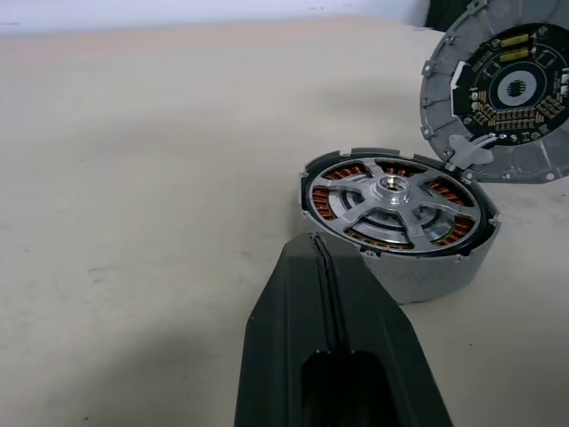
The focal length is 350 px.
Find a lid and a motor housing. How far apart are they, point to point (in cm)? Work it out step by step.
Lid: pixel (502, 93), depth ≈ 15.0 cm
Motor housing: pixel (404, 258), depth ≈ 13.0 cm
Gap across the image ≈ 8.5 cm
Depth gap = 15.0 - 13.0 = 2.0 cm
Distance = sqrt(gap across the image^2 + depth gap^2) = sqrt(8.5^2 + 2.0^2) = 8.7 cm
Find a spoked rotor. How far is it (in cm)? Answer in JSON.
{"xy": [391, 200], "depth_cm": 15.4}
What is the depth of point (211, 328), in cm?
12.6
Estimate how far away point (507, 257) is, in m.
0.16
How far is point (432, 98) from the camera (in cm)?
16.7
